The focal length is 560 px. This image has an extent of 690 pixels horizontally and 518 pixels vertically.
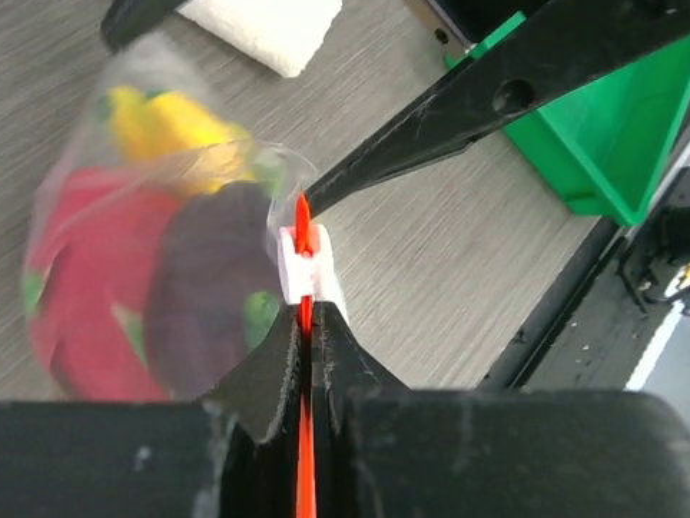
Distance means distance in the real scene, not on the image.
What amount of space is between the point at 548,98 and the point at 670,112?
1.784 feet

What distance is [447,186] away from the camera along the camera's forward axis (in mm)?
486

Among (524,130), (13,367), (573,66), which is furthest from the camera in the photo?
(524,130)

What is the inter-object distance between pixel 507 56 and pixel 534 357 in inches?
18.05

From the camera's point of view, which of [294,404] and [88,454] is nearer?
[88,454]

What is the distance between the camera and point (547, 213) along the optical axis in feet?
1.812

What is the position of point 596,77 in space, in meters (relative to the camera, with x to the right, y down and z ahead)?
(0.056, -0.040, 0.124)

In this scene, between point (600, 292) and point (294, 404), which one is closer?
point (294, 404)

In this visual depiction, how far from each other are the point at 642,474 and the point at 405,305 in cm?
42.4

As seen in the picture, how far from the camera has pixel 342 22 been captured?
439mm

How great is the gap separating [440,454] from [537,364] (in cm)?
53.9

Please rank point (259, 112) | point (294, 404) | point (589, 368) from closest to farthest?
point (294, 404) < point (259, 112) < point (589, 368)

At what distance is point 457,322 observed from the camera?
482mm

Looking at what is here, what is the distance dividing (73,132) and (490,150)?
13.83 inches

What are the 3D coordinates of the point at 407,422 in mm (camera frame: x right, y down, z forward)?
(4, 10, 34)

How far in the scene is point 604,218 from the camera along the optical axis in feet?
1.994

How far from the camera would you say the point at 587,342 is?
0.571 m

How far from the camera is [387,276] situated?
44.7 centimetres

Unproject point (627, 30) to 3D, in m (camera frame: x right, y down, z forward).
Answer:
(0.058, -0.047, 0.114)

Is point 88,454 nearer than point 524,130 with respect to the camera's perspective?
Yes

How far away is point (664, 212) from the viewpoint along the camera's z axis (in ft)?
2.098

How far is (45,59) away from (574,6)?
0.314 m

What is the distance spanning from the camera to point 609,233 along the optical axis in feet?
2.001
